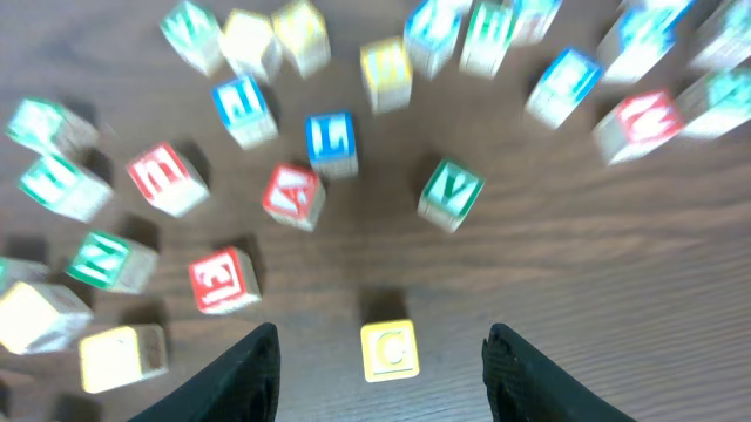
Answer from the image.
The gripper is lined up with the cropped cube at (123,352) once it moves fourteen centimetres to the left and nine centimetres down.
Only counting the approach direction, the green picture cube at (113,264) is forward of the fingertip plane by twelve centimetres.
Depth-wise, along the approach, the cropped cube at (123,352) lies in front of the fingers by nine centimetres.
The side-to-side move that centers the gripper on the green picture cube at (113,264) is sixteen centimetres to the left.
